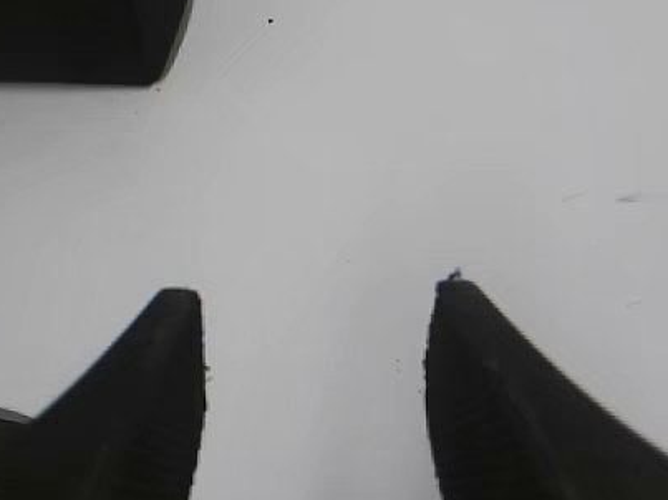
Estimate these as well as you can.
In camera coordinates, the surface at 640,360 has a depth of 36 cm.
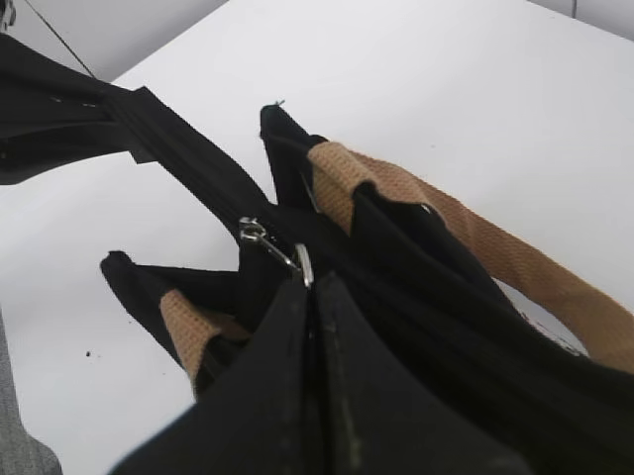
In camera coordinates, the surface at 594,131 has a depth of 36 cm.
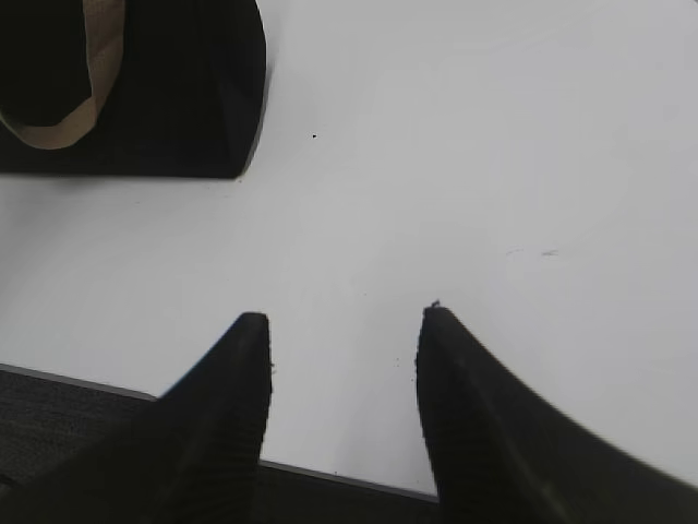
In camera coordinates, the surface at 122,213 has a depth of 42 cm.
